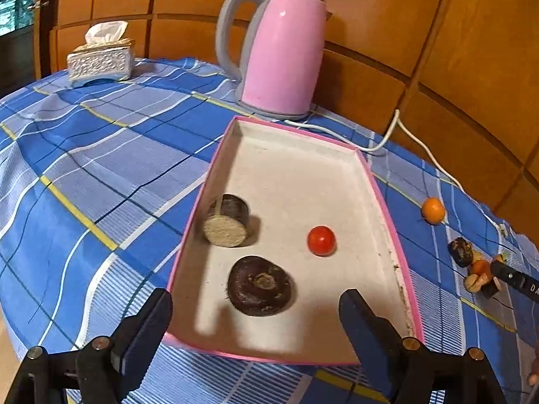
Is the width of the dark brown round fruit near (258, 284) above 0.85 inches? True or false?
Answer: true
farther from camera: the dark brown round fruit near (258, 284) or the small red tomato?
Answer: the small red tomato
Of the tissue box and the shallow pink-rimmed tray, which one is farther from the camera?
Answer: the tissue box
